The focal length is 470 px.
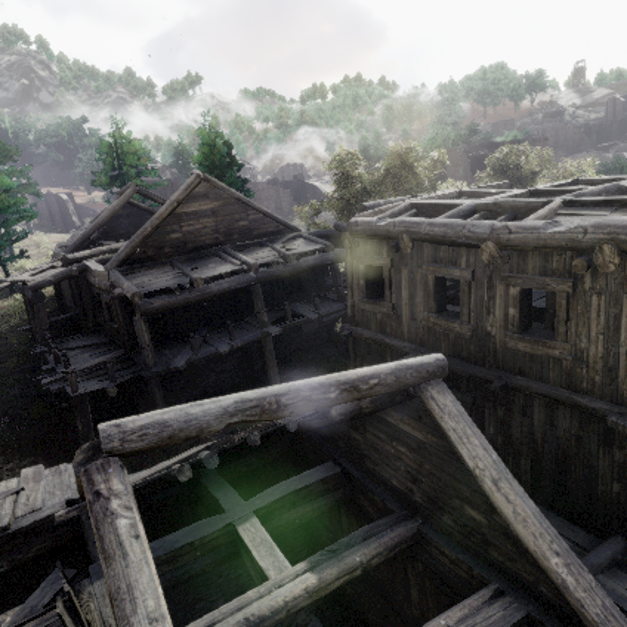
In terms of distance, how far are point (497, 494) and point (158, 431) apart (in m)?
4.53

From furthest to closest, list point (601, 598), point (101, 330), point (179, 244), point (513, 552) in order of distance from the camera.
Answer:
point (101, 330)
point (179, 244)
point (513, 552)
point (601, 598)

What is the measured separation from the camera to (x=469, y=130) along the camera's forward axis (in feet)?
143

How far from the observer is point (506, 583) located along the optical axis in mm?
6547

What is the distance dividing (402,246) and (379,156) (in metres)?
63.1

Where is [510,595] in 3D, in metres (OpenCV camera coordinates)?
(2.74, 3.89, 6.36)

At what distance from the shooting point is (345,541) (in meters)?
7.79

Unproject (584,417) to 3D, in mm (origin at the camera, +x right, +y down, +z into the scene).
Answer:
(4709, 1803, 7921)

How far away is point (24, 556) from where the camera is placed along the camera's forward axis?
9171mm

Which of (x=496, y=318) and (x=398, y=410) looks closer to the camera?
(x=398, y=410)

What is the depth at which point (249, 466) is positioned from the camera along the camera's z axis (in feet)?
37.3

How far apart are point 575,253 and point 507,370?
2.72m

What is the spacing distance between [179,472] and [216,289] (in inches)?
405

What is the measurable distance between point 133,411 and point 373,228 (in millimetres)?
13422

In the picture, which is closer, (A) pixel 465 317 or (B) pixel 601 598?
(B) pixel 601 598

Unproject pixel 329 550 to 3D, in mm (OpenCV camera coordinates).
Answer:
(270, 3838, 7613)

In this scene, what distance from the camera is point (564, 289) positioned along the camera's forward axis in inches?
302

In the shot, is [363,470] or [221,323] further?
[221,323]

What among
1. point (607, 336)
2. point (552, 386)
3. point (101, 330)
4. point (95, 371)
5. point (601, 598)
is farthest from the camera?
point (101, 330)

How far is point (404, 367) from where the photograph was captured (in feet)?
23.7

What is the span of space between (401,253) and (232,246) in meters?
11.0

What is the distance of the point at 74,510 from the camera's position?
8.12 meters

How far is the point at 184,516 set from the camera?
429 inches
